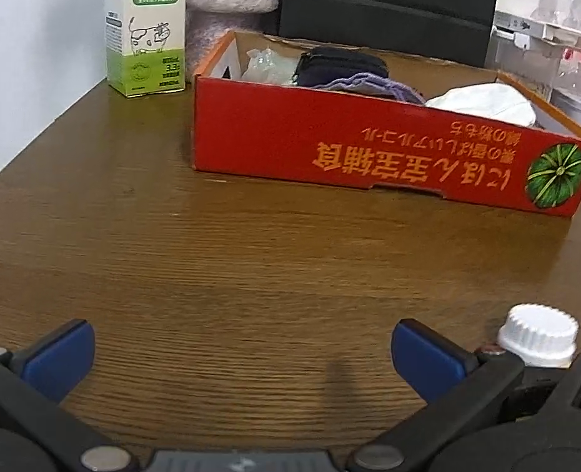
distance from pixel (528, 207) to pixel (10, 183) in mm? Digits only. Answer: 402
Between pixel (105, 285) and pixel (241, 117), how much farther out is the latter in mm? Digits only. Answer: 87
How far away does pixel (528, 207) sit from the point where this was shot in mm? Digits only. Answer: 350
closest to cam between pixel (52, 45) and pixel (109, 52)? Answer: pixel (109, 52)
